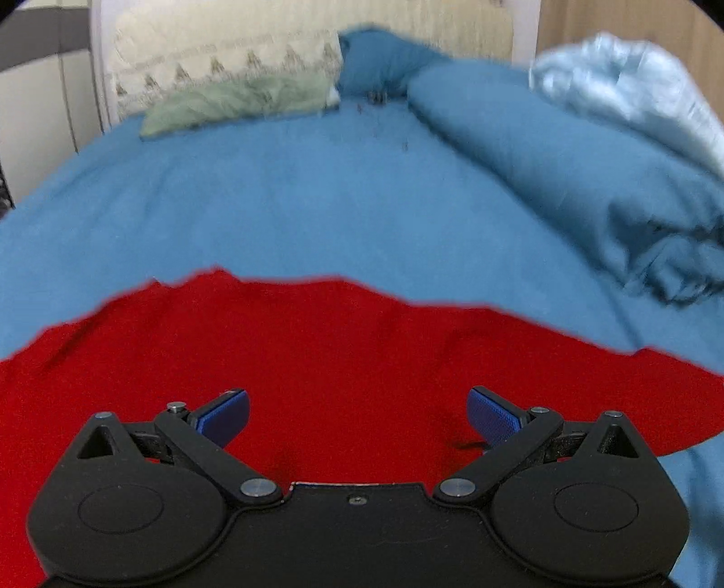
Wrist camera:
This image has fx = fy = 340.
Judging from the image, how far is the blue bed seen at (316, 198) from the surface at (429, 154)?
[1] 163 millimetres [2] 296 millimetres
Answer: [2] 296 millimetres
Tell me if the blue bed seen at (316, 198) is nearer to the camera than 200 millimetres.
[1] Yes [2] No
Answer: [2] No
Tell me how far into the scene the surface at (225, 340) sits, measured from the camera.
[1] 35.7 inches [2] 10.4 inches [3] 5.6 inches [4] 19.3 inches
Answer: [2] 10.4 inches
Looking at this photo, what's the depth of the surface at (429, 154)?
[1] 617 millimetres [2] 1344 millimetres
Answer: [1] 617 millimetres
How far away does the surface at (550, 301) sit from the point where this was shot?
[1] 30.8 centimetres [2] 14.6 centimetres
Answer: [1] 30.8 centimetres
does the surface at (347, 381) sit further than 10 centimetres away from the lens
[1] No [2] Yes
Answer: [2] Yes
